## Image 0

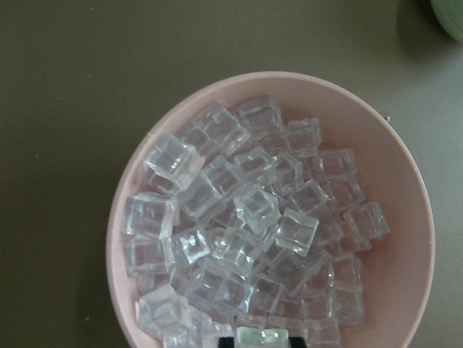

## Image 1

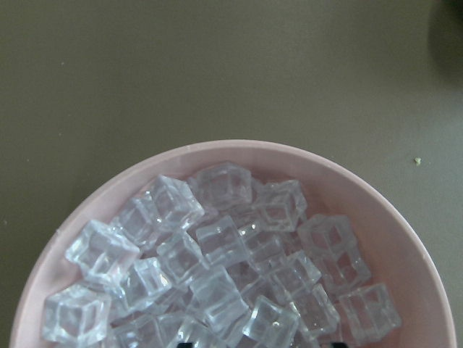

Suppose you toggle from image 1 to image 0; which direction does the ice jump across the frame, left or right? right
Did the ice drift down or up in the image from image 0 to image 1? down
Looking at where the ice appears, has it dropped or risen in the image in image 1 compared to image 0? dropped
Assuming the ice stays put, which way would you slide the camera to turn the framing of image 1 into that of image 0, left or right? left
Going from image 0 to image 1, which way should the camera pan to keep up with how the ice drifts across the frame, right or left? left
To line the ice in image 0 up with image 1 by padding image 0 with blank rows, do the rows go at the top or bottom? top
